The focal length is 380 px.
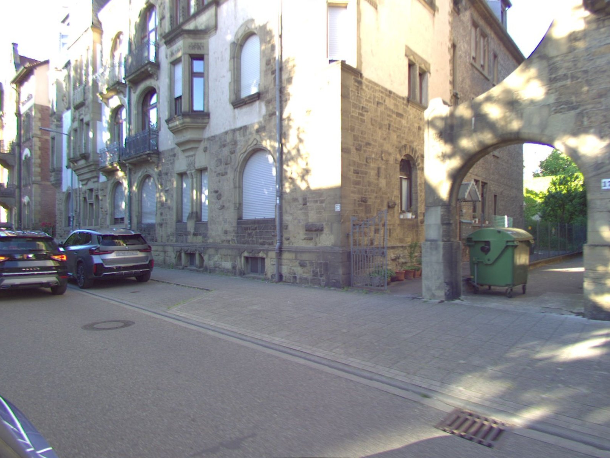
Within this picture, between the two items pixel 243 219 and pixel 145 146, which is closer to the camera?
pixel 243 219

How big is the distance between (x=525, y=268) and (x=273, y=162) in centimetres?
709

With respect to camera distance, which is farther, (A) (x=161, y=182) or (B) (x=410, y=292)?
(A) (x=161, y=182)

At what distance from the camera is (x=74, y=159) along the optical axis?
2220 centimetres

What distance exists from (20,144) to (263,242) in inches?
1266

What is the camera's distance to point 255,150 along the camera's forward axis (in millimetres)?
11825

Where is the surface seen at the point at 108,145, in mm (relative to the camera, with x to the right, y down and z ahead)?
(-10128, -4200, 19860)

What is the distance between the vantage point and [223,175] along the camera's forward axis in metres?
12.8

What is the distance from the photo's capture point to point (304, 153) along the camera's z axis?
10237 millimetres

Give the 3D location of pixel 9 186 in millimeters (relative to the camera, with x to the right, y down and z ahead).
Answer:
(-26591, -3738, 34948)

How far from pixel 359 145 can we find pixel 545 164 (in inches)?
2689

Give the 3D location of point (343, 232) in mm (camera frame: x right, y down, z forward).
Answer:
(975, 80, 9470)

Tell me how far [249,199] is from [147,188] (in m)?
7.29

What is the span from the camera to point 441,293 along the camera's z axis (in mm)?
7566

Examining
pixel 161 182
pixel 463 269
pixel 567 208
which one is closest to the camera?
pixel 463 269

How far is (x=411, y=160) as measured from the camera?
12.3 meters

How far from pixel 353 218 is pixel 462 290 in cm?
306

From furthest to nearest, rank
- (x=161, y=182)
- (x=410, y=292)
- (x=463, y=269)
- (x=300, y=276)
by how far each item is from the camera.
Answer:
(x=161, y=182) → (x=300, y=276) → (x=410, y=292) → (x=463, y=269)

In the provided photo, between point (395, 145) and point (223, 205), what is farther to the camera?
point (223, 205)

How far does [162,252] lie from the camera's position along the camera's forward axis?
15.5m

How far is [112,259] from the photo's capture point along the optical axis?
1044 centimetres

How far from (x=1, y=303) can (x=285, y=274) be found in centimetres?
641

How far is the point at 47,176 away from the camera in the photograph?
30.5 metres
